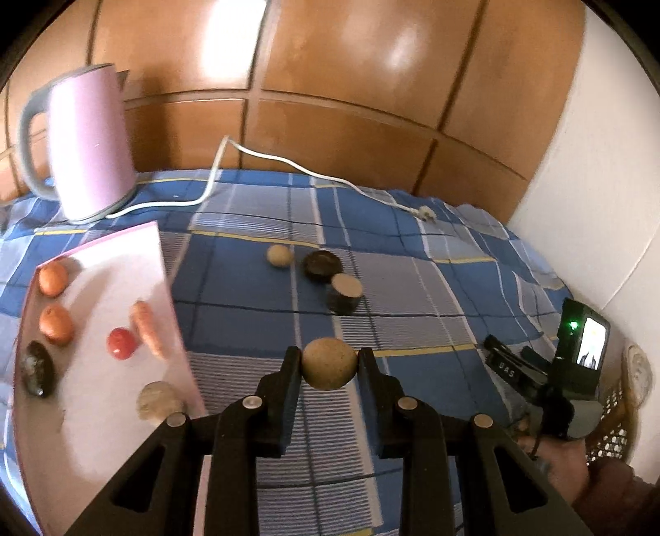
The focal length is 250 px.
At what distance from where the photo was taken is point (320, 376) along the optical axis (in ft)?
0.349

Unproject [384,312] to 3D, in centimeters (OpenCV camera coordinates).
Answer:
(6.2, 2.8, 27.3)

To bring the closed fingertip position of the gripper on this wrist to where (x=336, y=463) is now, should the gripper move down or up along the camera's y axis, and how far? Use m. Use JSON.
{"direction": "down", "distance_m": 0.092}

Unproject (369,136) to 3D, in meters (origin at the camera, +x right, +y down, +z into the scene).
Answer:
(0.084, -0.303, 0.439)

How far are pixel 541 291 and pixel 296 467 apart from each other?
1.906 feet

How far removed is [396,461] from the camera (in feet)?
0.521

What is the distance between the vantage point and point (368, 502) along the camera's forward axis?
5.18 inches

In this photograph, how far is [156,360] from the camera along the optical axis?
0.543ft

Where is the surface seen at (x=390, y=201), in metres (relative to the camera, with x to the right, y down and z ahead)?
(0.123, -0.170, 0.471)

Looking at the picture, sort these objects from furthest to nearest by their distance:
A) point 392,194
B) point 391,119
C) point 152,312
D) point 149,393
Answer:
point 392,194 → point 391,119 → point 152,312 → point 149,393

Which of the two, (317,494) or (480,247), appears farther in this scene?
(480,247)

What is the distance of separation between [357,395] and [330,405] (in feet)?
0.084

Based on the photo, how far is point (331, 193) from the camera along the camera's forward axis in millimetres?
416

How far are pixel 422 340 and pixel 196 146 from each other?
1.669ft

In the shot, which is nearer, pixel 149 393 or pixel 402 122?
pixel 149 393

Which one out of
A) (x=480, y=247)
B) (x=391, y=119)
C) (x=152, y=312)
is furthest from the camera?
(x=480, y=247)

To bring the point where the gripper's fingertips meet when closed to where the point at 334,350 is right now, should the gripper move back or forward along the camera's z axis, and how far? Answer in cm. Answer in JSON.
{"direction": "back", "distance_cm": 1.9}

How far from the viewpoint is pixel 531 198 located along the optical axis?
21.88 inches

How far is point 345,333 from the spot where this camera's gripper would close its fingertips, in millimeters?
113

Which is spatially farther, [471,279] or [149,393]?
[471,279]

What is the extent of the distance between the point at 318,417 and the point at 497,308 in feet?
1.053

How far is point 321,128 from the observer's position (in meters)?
0.418

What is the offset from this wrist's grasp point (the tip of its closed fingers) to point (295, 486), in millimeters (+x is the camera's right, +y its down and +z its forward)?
(-22, 101, 2)

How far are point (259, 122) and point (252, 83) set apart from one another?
8.3 centimetres

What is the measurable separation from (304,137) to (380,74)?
0.198 meters

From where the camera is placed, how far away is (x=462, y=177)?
52.6cm

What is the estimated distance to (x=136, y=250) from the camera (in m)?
0.235
